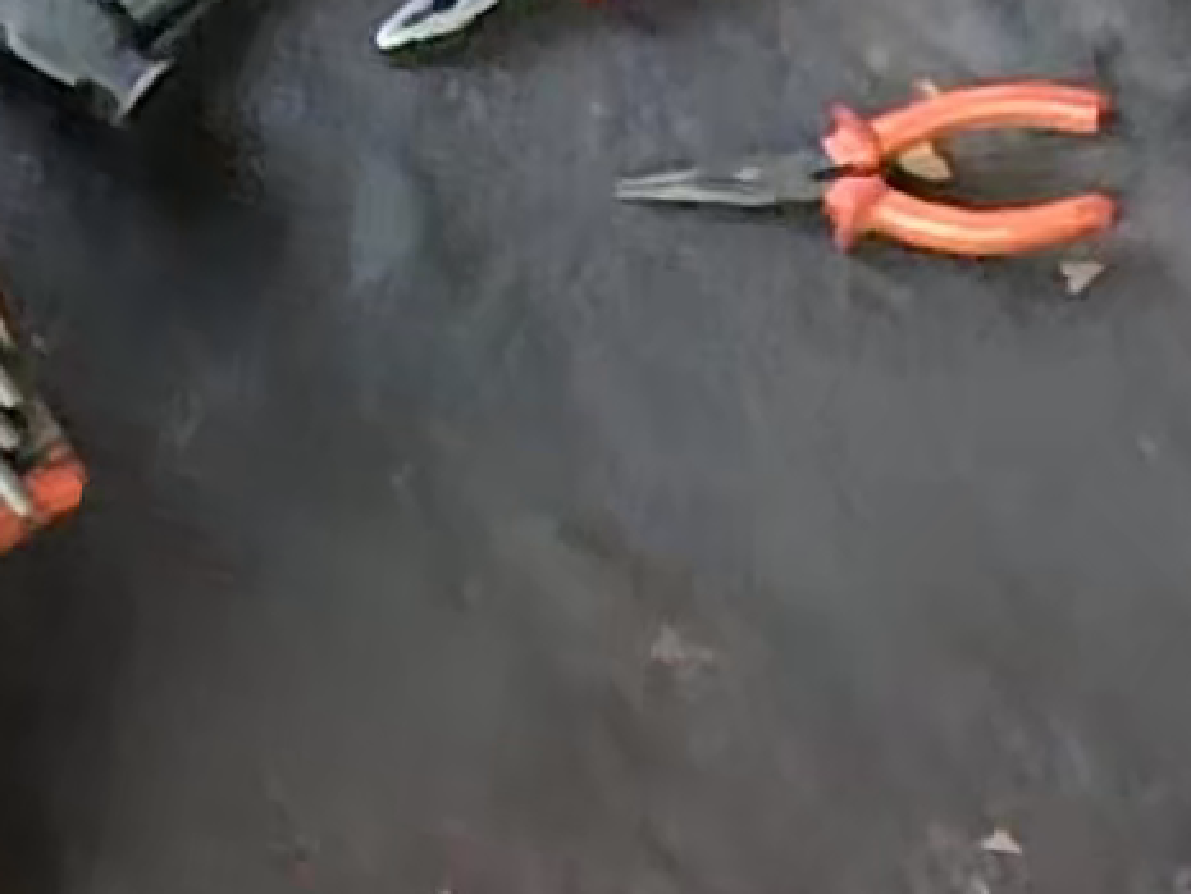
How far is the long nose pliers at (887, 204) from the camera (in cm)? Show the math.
Edge pixels: (619, 194), (1111, 107)
True size across the line of sight ≈ 16.7 cm
Apparent size = √((1111 − 619)² + (194 − 107)²) = 500 px
Focal length ≈ 1820 px
Distance = focal length × true size / apparent size = 1820 × 16.7 / 500 = 60.8 cm
